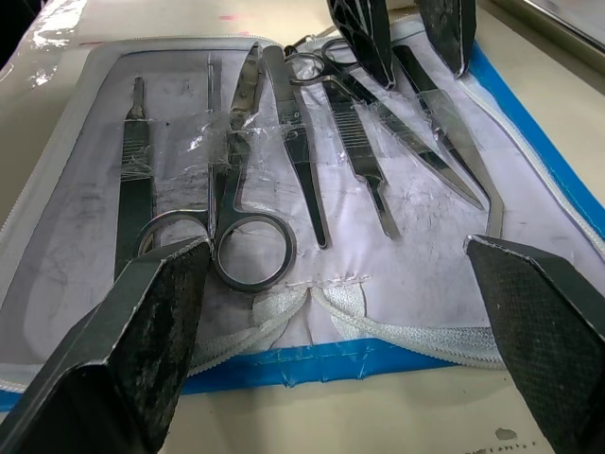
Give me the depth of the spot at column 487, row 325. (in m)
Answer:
about 0.092 m
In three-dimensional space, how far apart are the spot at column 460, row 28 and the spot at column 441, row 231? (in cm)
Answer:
about 9.4 cm
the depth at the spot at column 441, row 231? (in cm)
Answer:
about 11.0 cm
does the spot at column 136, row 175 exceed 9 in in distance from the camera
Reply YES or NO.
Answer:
NO
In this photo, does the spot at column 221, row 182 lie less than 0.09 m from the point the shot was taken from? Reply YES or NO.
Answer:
NO
